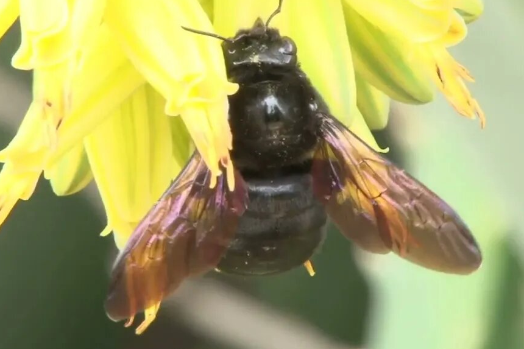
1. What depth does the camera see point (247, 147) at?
around 12.4 centimetres
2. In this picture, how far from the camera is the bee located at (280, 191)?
around 12.5 centimetres
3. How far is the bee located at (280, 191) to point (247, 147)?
around 0.5 centimetres
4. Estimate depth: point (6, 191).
around 10.4 centimetres
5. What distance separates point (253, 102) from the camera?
around 12.4 centimetres
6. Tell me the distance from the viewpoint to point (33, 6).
around 10.1 centimetres
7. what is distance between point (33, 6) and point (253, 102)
around 2.9 centimetres
